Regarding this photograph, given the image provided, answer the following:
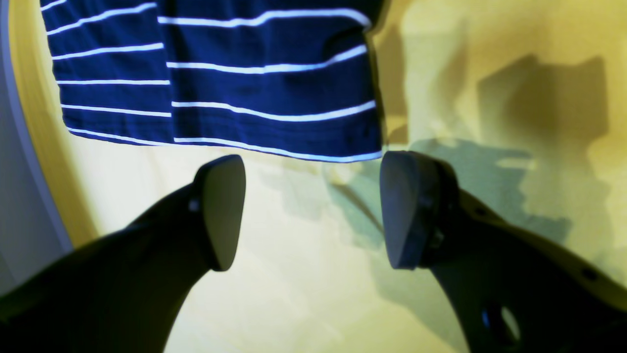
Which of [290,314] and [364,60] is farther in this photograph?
[290,314]

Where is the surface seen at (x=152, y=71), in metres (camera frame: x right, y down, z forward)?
(-0.134, -0.087, 0.213)

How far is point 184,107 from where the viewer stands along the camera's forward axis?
0.642 feet

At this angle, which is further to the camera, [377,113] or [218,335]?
[218,335]

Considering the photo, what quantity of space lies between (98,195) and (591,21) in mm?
490

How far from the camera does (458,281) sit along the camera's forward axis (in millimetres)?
75

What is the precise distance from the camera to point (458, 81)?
0.423 feet

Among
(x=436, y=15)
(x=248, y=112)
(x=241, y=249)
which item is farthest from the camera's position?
(x=241, y=249)

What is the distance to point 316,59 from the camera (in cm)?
13.7

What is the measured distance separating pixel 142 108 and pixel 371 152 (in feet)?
0.688

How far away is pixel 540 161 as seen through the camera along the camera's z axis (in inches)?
4.95

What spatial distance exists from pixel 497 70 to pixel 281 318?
262mm

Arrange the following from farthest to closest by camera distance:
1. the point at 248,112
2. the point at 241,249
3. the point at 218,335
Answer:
1. the point at 218,335
2. the point at 241,249
3. the point at 248,112

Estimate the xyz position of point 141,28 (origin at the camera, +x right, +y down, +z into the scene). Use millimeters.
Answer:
(-134, -115, 200)

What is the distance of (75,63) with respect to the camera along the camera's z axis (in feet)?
0.857

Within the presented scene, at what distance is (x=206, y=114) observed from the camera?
0.194 m

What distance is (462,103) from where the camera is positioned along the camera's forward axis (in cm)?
13.2

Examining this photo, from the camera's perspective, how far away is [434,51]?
129 millimetres

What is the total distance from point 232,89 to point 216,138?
0.042 meters

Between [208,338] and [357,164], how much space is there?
346 mm

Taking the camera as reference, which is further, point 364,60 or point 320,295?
point 320,295

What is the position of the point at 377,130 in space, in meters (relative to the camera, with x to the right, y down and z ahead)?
(0.032, -0.026, 0.145)

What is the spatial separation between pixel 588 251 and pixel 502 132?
7.3 centimetres
